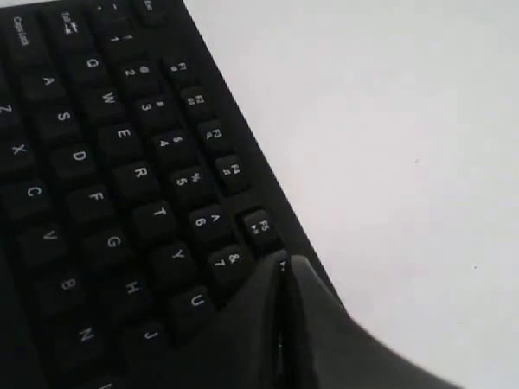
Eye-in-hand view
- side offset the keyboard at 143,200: 5.4 centimetres to the left
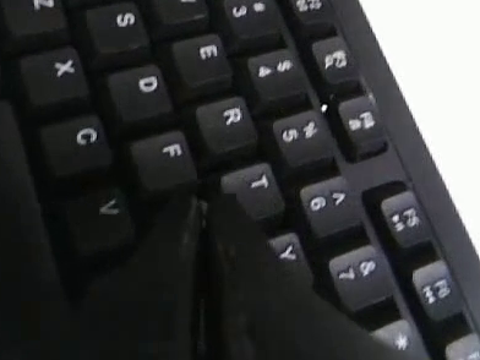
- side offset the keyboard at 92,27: 2.8 centimetres to the left
